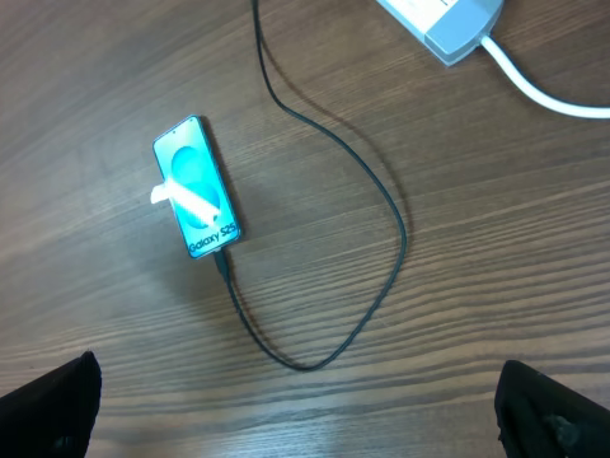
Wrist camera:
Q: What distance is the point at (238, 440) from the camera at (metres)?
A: 0.426 metres
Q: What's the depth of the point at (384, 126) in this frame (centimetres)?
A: 37.9 centimetres
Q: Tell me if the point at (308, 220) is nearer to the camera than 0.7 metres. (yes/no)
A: Yes
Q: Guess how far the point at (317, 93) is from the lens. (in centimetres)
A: 40.4 centimetres
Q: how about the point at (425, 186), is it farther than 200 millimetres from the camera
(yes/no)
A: Yes
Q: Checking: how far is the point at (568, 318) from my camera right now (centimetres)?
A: 32.3 centimetres
